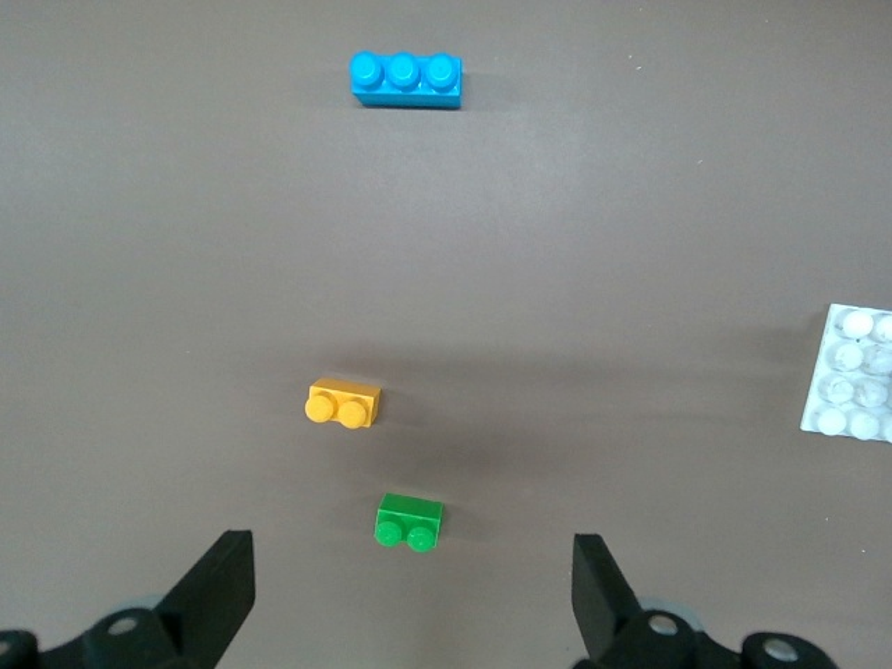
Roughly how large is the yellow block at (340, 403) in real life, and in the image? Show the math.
True span ≈ 6.5 cm
Opposite edges: (308, 397), (377, 410)
Apparent span = √((377 − 308)² + (410 − 397)²) = 70 px
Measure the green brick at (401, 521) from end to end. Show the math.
True span ≈ 6.3 cm
Opposite edges: (376, 517), (439, 529)
Apparent span = √((439 − 376)² + (529 − 517)²) = 64 px
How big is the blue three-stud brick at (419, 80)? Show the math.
True span ≈ 9.2 cm
Opposite edges: (351, 79), (460, 81)
Apparent span = √((460 − 351)² + (81 − 79)²) = 109 px
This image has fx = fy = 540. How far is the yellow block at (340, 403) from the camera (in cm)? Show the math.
Distance = focal length × true span ÷ apparent span = 540 × 6.5 ÷ 70 = 50.1 cm
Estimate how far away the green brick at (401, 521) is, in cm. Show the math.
Distance = focal length × true span ÷ apparent span = 540 × 6.3 ÷ 64 = 53.2 cm
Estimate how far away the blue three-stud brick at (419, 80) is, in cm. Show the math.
Distance = focal length × true span ÷ apparent span = 540 × 9.2 ÷ 109 = 45.6 cm
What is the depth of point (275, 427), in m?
0.56
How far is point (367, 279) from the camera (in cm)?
53.0
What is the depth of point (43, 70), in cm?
50.9
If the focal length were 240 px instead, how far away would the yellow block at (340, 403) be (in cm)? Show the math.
Distance = focal length × true span ÷ apparent span = 240 × 6.5 ÷ 70 = 22.3 cm
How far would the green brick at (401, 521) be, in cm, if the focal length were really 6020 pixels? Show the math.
Distance = focal length × true span ÷ apparent span = 6020 × 6.3 ÷ 64 = 592.6 cm
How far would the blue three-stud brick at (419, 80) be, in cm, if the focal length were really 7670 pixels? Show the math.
Distance = focal length × true span ÷ apparent span = 7670 × 9.2 ÷ 109 = 647.4 cm
